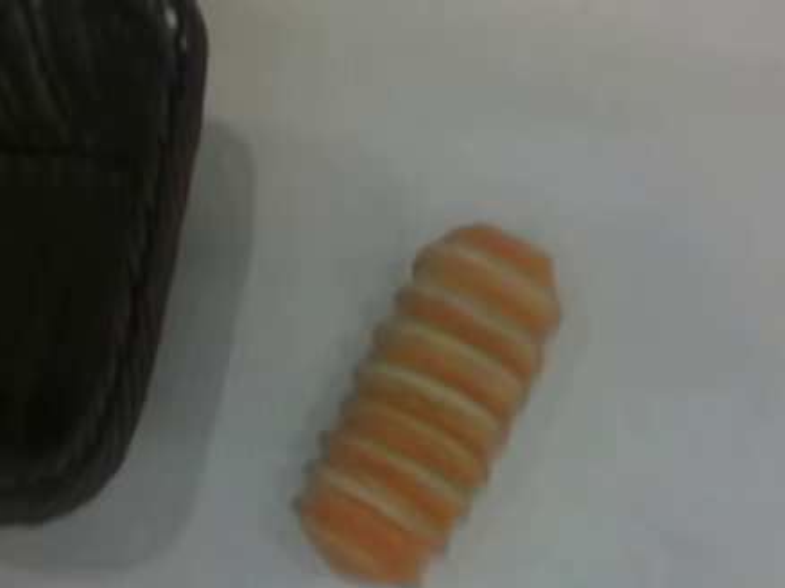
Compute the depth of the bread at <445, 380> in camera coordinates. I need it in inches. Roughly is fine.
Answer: Close to 16 in.
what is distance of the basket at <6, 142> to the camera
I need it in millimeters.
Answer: Looks like 459 mm.
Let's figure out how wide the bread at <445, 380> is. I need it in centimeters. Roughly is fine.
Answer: I'd estimate 6 cm.
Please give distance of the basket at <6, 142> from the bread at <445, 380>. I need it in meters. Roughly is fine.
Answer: Best guess: 0.22 m.
